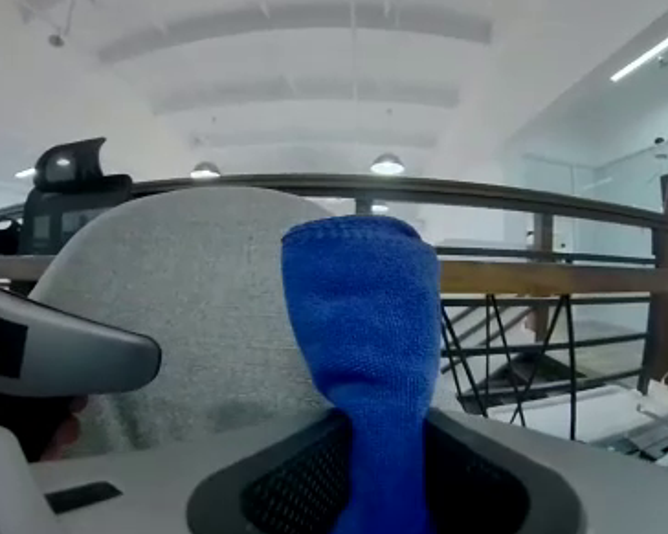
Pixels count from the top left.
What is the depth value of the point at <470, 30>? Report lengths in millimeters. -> The depth is 2524 millimeters.
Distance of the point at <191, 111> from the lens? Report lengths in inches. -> It's 176 inches away.
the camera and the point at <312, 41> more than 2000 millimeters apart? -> Yes.
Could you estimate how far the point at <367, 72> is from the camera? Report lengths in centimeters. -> It's about 359 centimeters away.
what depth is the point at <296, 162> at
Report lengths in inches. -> The point at <296, 162> sits about 244 inches away.
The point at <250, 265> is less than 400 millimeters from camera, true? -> Yes.
